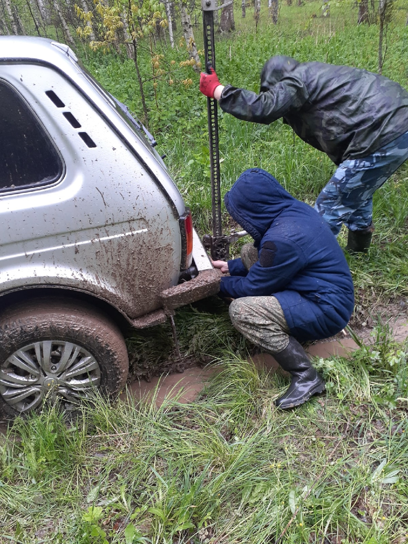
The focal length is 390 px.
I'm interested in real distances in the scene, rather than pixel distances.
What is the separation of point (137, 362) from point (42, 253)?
119 cm

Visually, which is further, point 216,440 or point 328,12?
point 328,12

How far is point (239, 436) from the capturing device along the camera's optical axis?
2.15 m

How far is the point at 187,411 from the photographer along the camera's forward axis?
236cm

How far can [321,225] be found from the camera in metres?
2.32

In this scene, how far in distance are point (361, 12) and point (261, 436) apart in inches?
550

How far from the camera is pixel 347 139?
285cm

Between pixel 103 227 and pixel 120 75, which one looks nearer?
pixel 103 227

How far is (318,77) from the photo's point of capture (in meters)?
2.76

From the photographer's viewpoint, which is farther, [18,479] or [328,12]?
[328,12]

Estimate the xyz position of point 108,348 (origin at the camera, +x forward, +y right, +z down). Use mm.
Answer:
(2143, -529, 426)

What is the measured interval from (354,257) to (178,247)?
6.38 ft

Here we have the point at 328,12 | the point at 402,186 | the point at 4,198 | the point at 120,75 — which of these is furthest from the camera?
the point at 328,12

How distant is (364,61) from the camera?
6.65 metres

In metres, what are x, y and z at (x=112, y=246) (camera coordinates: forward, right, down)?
(1.99, -0.47, -0.13)

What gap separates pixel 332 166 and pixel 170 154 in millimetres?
1940

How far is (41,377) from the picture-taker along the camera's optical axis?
2127mm

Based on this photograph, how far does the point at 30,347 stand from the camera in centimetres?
204

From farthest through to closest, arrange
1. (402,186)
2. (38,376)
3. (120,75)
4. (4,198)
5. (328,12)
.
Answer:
(328,12), (120,75), (402,186), (38,376), (4,198)

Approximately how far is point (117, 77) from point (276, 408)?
24.6 feet

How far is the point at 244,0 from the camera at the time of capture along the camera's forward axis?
21141 millimetres

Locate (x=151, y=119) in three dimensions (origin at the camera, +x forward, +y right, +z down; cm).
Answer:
(567, -76, -224)

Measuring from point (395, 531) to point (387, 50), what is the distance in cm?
859
